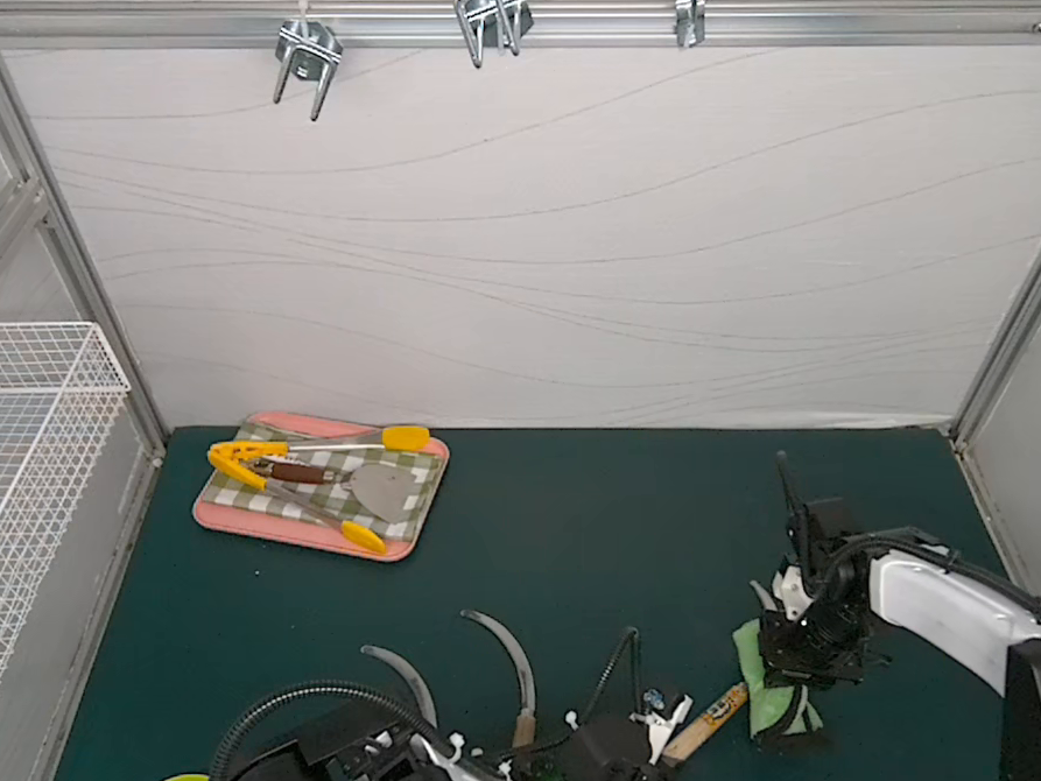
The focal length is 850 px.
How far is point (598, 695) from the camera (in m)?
0.72
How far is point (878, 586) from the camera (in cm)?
68.3
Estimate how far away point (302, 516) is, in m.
1.12
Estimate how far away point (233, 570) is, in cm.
108.1
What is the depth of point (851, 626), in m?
0.77
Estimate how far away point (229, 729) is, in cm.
49.2
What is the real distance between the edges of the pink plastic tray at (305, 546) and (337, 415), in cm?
22.3
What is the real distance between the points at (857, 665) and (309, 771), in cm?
57.7
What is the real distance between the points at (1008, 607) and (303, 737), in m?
0.47
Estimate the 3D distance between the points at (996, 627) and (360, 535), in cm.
73.8
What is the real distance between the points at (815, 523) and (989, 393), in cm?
58.0
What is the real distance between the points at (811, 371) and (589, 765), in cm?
75.0
